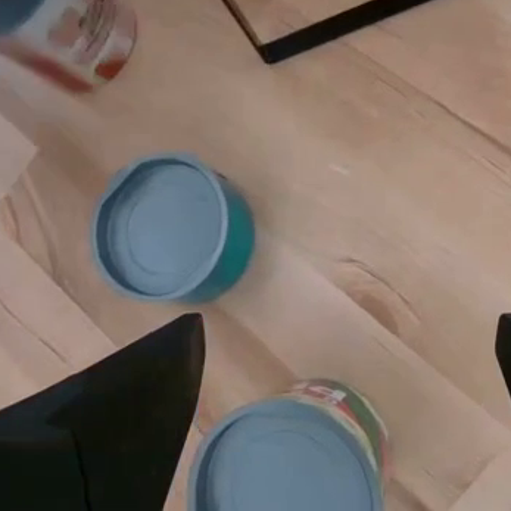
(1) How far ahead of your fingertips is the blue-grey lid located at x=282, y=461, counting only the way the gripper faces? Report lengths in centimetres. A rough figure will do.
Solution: 3 centimetres.
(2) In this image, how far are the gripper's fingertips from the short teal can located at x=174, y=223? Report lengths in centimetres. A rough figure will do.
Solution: 12 centimetres.
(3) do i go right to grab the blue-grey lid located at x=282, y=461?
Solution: Nope.
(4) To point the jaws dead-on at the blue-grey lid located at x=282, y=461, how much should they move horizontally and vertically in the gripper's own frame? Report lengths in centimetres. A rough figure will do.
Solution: Left: 2 centimetres, then down: 7 centimetres.
